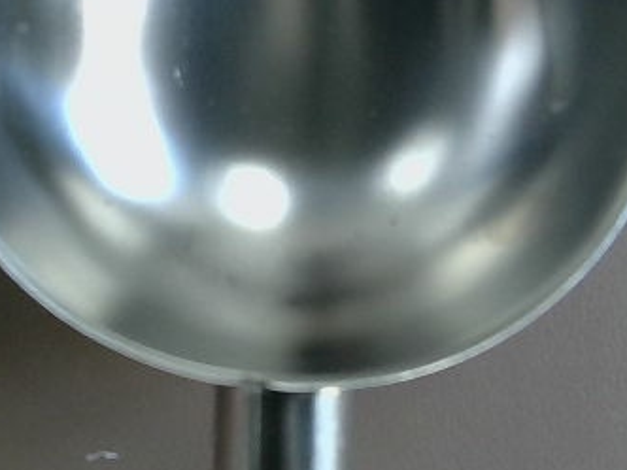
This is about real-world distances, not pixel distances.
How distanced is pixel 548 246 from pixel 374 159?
0.03 m

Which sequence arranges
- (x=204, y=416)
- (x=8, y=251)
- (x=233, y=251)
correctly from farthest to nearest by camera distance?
1. (x=204, y=416)
2. (x=233, y=251)
3. (x=8, y=251)

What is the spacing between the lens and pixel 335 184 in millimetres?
143

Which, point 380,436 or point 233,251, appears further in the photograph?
point 380,436

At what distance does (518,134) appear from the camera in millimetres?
144

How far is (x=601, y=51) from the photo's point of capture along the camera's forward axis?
0.14 m

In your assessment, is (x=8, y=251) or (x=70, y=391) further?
(x=70, y=391)

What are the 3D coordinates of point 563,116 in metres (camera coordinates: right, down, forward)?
(0.039, -0.019, 0.144)

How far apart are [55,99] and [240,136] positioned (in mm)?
30

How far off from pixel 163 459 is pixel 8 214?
0.06 meters

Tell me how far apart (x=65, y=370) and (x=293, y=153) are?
5.6 centimetres

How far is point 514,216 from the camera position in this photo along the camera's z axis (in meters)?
0.14

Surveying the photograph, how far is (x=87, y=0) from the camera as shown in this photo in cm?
12.9

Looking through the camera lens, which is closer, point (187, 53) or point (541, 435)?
point (187, 53)

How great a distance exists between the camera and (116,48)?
0.432ft

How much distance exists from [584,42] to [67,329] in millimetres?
98

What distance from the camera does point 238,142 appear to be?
14.0 cm

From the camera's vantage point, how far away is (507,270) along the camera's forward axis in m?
0.14

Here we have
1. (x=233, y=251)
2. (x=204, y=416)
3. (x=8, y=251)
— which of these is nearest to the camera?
(x=8, y=251)

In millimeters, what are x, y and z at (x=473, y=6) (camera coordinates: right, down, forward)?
(25, -37, 145)

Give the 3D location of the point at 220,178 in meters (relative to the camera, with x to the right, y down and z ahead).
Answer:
(-0.015, -0.009, 0.138)

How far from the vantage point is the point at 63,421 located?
0.502 feet

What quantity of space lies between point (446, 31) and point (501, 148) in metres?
0.02
